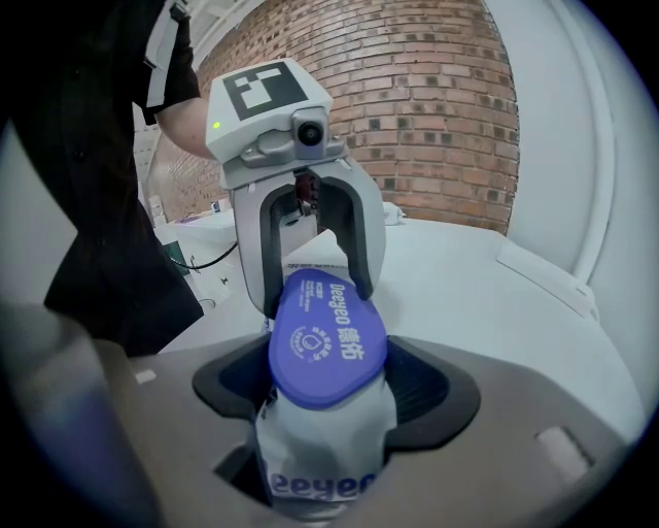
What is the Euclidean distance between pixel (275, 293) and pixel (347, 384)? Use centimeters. Approx. 7.4 centimeters
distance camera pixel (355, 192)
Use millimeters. Approx. 115 millimeters
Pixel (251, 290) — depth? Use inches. Approx. 4.0 inches
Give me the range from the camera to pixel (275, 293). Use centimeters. Approx. 10.6 centimeters
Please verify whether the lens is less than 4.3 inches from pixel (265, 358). Yes
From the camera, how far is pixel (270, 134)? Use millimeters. Approx. 91 millimeters
